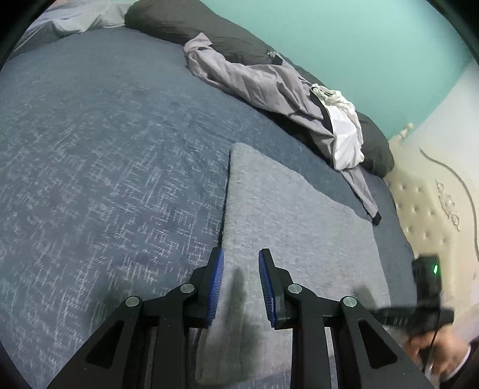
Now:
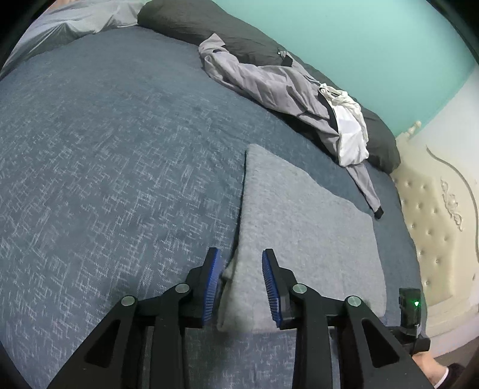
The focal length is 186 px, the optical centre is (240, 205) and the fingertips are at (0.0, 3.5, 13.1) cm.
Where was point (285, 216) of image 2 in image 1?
[279, 229]
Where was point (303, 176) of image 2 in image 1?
[297, 180]
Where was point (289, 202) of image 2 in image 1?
[283, 211]
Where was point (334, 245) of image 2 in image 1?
[332, 250]
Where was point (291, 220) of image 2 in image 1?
[286, 233]
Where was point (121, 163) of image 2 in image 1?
[76, 165]
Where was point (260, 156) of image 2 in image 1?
[246, 156]
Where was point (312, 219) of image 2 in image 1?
[308, 227]
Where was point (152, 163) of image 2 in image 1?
[112, 164]
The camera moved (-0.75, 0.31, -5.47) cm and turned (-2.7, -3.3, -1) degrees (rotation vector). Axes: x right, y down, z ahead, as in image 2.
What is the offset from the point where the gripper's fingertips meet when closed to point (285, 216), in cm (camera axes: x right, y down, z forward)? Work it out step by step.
Match in image 1: (279, 229)
Lens distortion: small
With the camera's turn undone = (279, 229) rotated by (2.7, 3.3, 1) degrees = (290, 221)
Disparity in x = 290 - 285 = 5 px, too small to triangulate
Estimated depth ≈ 26.5 cm
Right of the camera = (x - centre x) · depth / focal length = (285 - 240) · 26.5 / 186 = 6.4 cm
Down from the camera = (y - centre y) · depth / focal length = (216 - 205) · 26.5 / 186 = 1.6 cm
Offset = (right, down, depth) - fingertips = (6.4, 1.6, 26.5) - (0.0, 3.5, 13.1) = (6.4, -1.9, 13.4) cm
Between the fingers? no
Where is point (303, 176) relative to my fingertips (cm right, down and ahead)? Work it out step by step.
Match in image 1: (297, 180)
Lens distortion: small
With the camera's turn undone = (297, 180) rotated by (2.7, 3.3, 1) degrees = (310, 172)
Disparity in x = 310 - 303 = 7 px, too small to triangulate
Estimated depth ≈ 33.8 cm
Right of the camera ≈ 11.9 cm
Down from the camera ≈ -5.6 cm
Offset = (right, down, depth) - fingertips = (11.9, -5.6, 33.8) - (0.0, 3.5, 13.1) = (11.9, -9.1, 20.7) cm
Between the fingers? no
